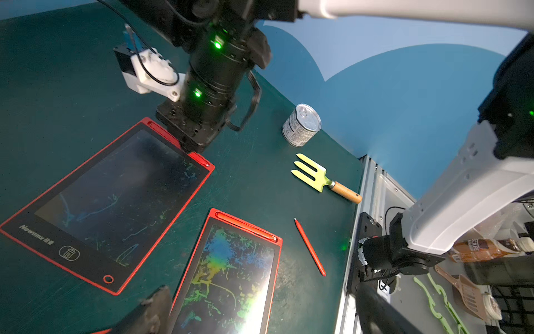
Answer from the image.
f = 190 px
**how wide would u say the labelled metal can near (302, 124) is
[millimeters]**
93

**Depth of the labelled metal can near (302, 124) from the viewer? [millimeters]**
410

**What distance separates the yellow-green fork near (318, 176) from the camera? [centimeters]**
44.6

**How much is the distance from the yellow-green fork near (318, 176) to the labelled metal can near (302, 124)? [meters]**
0.121

